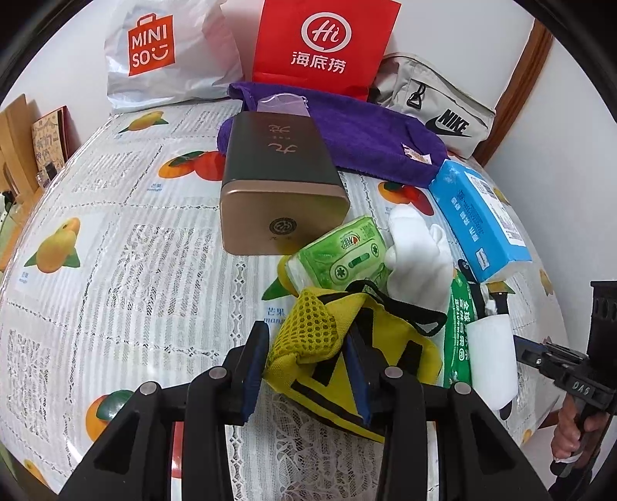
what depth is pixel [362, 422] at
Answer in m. Approx. 0.105 metres
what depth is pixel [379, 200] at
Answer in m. Approx. 0.246 metres
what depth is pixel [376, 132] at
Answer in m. Approx. 0.348 metres
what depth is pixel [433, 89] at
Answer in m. Approx. 0.332 metres
